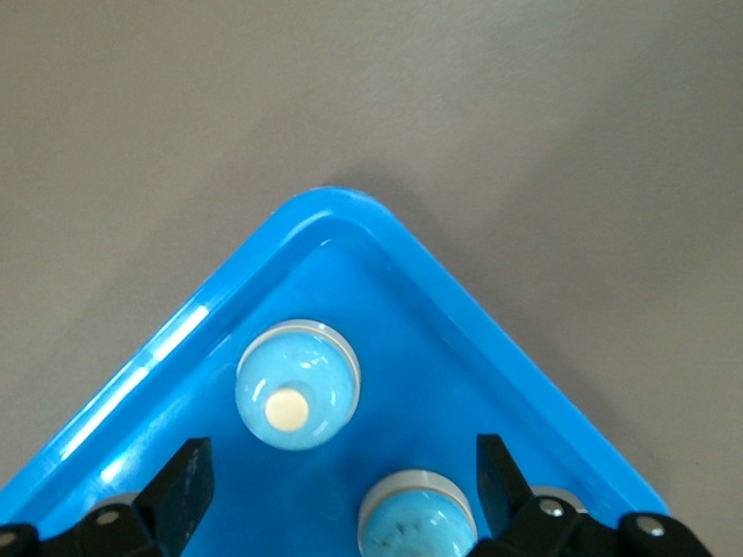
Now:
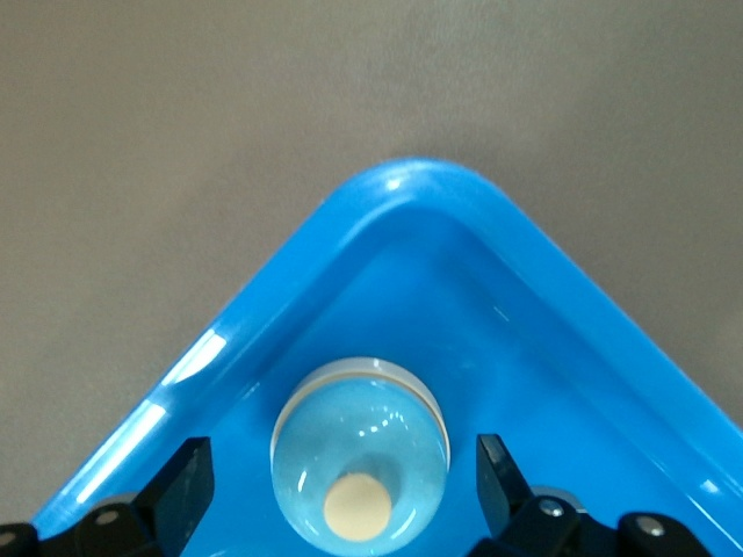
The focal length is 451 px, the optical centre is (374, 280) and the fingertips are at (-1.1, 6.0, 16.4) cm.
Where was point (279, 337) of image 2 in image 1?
[244, 302]
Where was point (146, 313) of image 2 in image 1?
[153, 283]
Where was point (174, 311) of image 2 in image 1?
[174, 281]
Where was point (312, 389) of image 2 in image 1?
[267, 337]
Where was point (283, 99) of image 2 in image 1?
[255, 137]
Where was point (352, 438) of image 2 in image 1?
[290, 369]
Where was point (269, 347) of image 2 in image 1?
[237, 309]
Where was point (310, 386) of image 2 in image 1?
[266, 336]
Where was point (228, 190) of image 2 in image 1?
[214, 199]
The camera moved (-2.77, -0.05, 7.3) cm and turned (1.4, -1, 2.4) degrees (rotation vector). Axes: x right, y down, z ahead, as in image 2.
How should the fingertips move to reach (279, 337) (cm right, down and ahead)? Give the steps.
Match in image 1: (244, 302)
Lens distortion: small
Without the rotation = (244, 302) rotated by (-1.4, 1, -2.4) degrees = (254, 318)
Shift in x = 254 - 279 = -25 px
Pixels from centre = 254 - 374 = -120 px
Depth = (focal length · move right - pixels from centre · move ahead) / shift = (451 · (-2.77) - (-120) · 7.3) / (-25) = (-1249.27 - (-876)) / (-25) = -373.27 / (-25) = 14.9 cm
Right of the camera = (x - centre x) · depth / focal length = (279 - 374) · 14.9 / 451 = -3.1 cm
Down from the camera = (y - centre y) · depth / focal length = (337 - 280) · 14.9 / 451 = 1.9 cm
From the fingertips = (right, down, depth) - fingertips = (-3.1, 1.9, 14.9) - (-1.1, 6.0, 16.4) = (-2.0, -4.1, -1.5) cm
Is that point where the fingertips would close? no
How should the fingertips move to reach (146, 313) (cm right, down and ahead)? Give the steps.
Match in image 1: (153, 283)
Lens distortion: small
Without the rotation = (153, 283) rotated by (-1.4, 1, -2.4) degrees = (163, 303)
Shift in x = 163 - 146 = 17 px
Pixels from centre = 163 - 374 = -211 px
Depth = (focal length · move right - pixels from centre · move ahead) / shift = (451 · (-2.77) - (-211) · 7.3) / 17 = (-1249.27 - (-1540.3)) / 17 = 291.03 / 17 = 17.1 cm
Right of the camera = (x - centre x) · depth / focal length = (146 - 374) · 17.1 / 451 = -8.6 cm
Down from the camera = (y - centre y) · depth / focal length = (313 - 280) · 17.1 / 451 = 1.3 cm
From the fingertips = (right, down, depth) - fingertips = (-8.6, 1.3, 17.1) - (-1.1, 6.0, 16.4) = (-7.5, -4.7, 0.7) cm
Is that point where the fingertips would close? no
